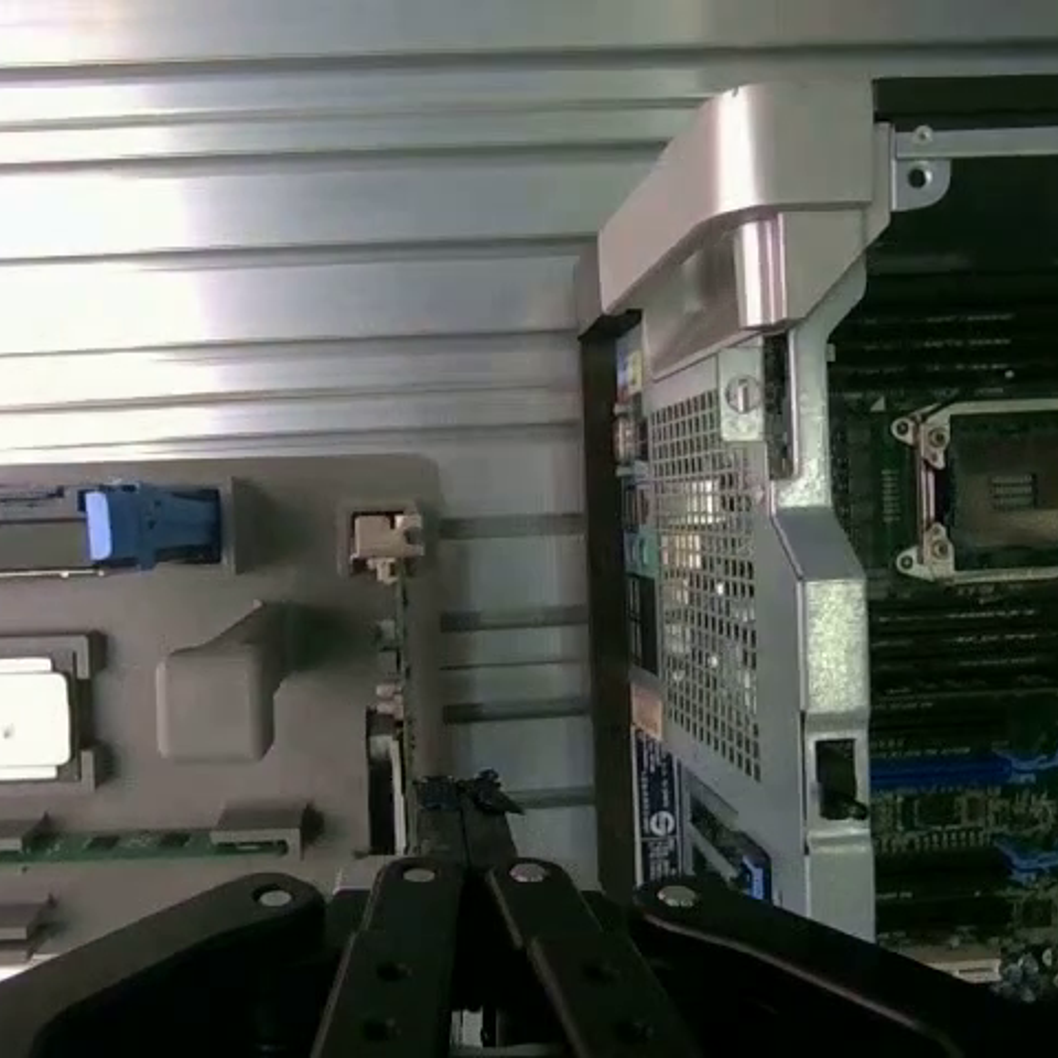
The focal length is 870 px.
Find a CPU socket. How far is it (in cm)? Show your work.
Location: (1010, 472)
Edges: (1007, 403), (1013, 579)
Apparent size = √((1013 − 1007)² + (579 − 403)²) = 176 px
Physical size ≈ 7.4 cm
Distance from the camera = focal length × physical size / apparent size = 870 × 7.4 / 176 = 36.6 cm
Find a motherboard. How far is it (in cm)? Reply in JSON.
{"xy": [981, 402], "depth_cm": 35.9}
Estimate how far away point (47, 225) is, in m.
0.37
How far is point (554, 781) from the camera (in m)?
0.38
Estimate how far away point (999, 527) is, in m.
0.36
